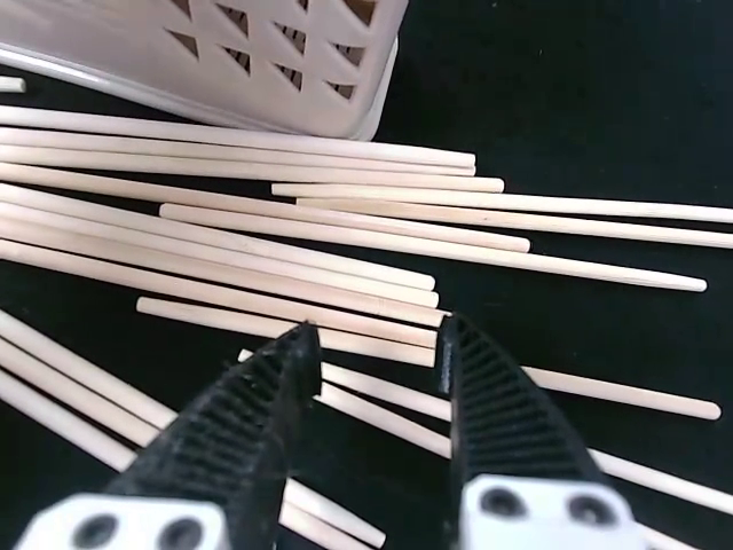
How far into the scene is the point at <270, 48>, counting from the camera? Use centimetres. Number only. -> 14.8
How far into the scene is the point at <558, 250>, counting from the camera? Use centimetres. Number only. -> 18.7
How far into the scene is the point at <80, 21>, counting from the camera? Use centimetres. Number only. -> 15.4
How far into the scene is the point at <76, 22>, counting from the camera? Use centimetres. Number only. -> 15.5
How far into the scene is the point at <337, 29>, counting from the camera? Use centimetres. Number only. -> 13.4
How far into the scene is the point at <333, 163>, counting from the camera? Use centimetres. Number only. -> 18.0
